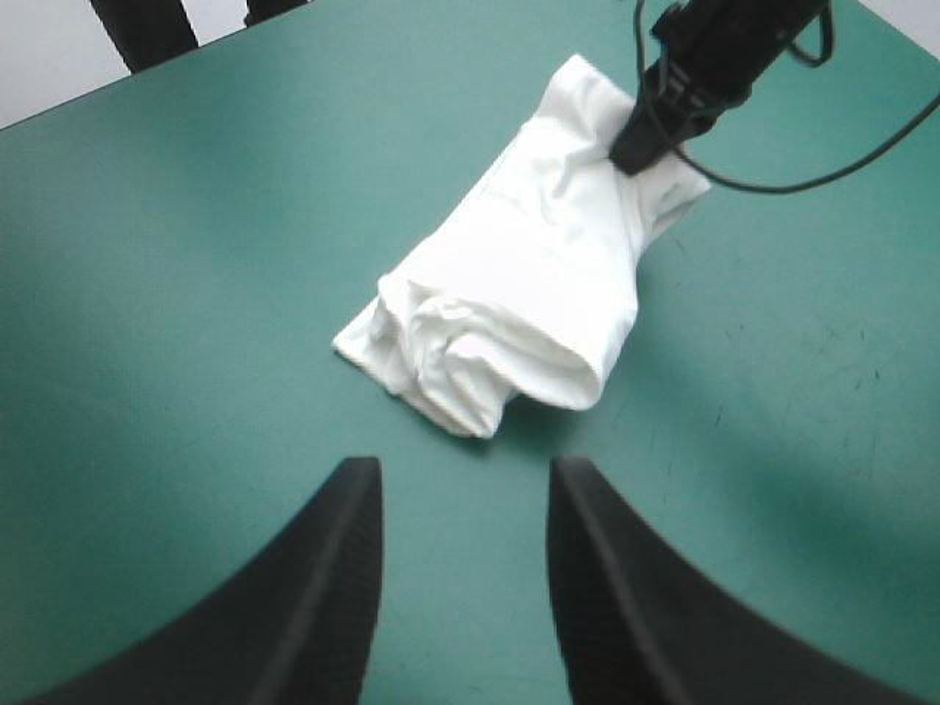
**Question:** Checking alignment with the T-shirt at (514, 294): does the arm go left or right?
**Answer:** That's right.

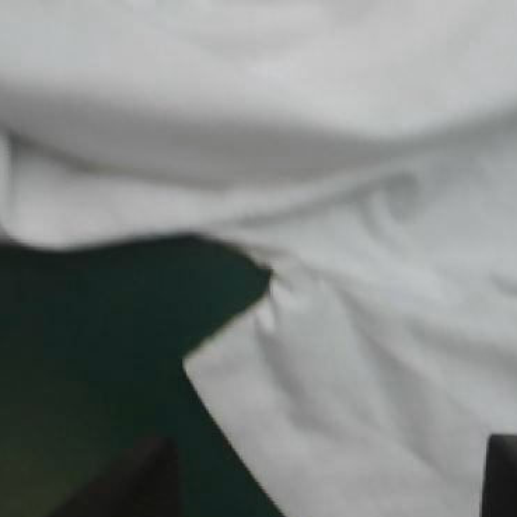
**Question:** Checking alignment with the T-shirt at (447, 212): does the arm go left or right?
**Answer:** That's right.

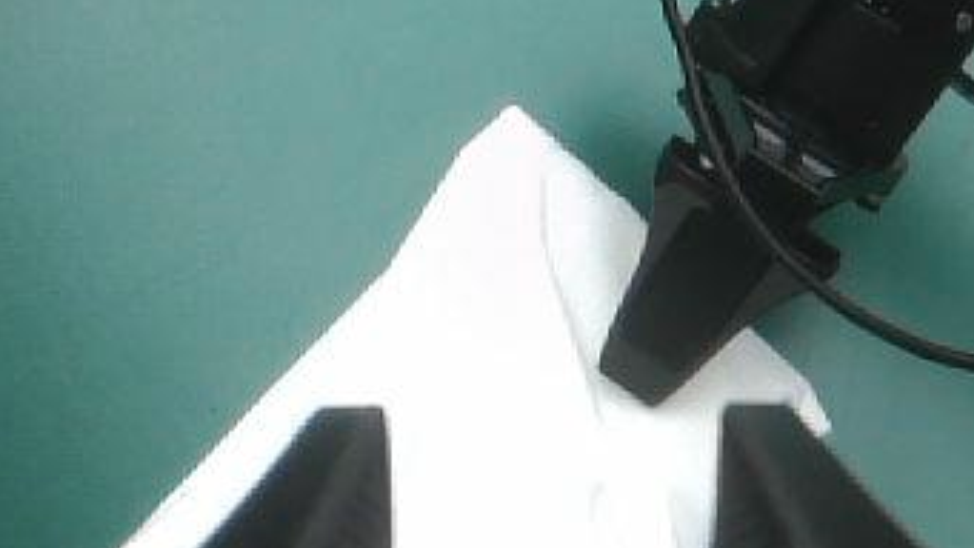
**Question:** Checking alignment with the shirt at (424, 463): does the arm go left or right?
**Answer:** That's left.

